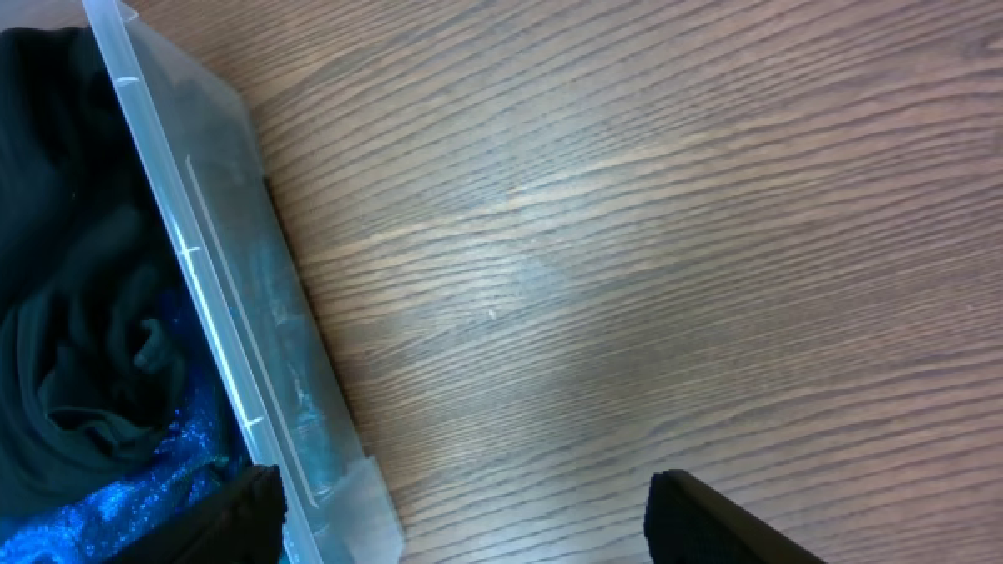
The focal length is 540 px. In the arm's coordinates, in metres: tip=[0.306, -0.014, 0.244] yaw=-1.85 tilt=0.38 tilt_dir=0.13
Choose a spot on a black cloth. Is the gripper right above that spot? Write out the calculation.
Black cloth: pixel (59, 386)
Going straight down, the gripper lands at: (528, 321)
Offset right in the picture ~ -0.190 m
Offset up in the picture ~ -0.014 m
Picture right, in the arm's axes = (cos(yaw), sin(yaw)) = (cos(-1.85), sin(-1.85)) = (-0.276, -0.961)
Picture up, in the arm's axes = (-sin(yaw), cos(yaw)) = (0.961, -0.276)
Move = offset right * picture right + offset up * picture up = -0.190 * (-0.276, -0.961) + (-0.014) * (0.961, -0.276) = (0.039, 0.186) m
Target = tip + move = (0.306, -0.014) + (0.039, 0.186) = (0.345, 0.172) m
Distance to move = sqrt(0.039**2 + 0.186**2) = 0.190 m
Lined up (within 0.02 m)? 0.190 >= 0.02, so no
